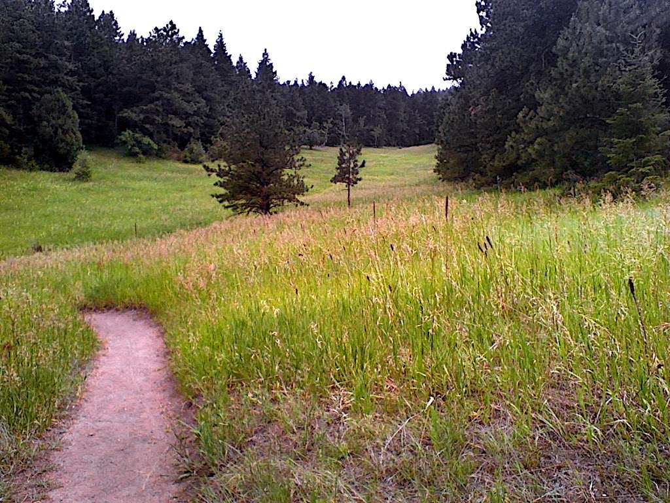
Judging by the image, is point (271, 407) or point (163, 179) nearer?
point (271, 407)

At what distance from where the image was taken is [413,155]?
7075 cm

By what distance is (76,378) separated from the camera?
4859 mm

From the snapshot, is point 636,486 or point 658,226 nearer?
point 636,486

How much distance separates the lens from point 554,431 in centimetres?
248

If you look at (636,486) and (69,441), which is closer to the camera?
(636,486)

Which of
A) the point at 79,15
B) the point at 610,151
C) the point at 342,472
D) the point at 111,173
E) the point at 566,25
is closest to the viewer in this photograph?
the point at 342,472

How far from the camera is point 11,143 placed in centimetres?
4078

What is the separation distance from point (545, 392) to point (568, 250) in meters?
1.93

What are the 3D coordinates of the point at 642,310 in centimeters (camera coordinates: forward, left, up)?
(301, -190, -36)

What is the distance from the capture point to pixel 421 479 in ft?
8.00

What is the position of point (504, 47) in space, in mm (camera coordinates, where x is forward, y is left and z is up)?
(23969, -8318, 10024)

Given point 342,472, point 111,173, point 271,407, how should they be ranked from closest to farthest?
point 342,472 → point 271,407 → point 111,173

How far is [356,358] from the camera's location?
3646 mm

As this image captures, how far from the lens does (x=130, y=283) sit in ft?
30.5

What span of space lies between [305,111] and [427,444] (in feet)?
263

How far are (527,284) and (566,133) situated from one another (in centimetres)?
1644

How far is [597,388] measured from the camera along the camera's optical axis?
8.65ft

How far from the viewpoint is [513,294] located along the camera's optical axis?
11.8 ft

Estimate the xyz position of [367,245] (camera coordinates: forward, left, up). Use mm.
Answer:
(6520, -433, 83)

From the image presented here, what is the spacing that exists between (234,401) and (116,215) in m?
26.5

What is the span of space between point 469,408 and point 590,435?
2.09ft

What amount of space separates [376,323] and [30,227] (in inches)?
967
